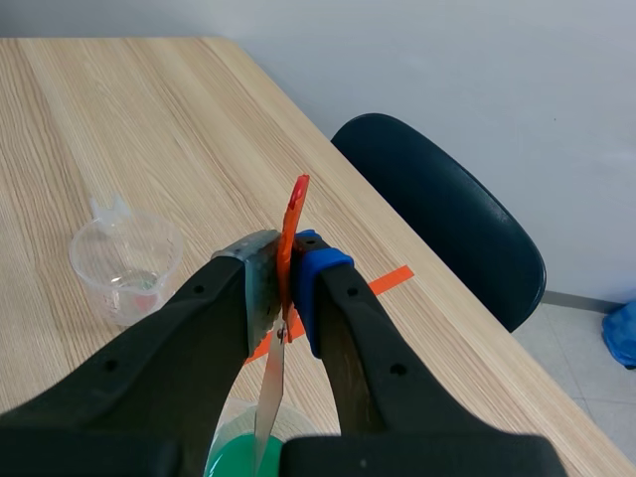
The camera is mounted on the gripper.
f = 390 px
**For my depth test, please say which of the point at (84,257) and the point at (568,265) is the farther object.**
The point at (568,265).

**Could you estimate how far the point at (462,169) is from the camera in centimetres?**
63.2 cm.

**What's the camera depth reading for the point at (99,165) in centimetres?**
51.6 cm.

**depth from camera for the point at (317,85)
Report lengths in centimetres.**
92.2 cm.

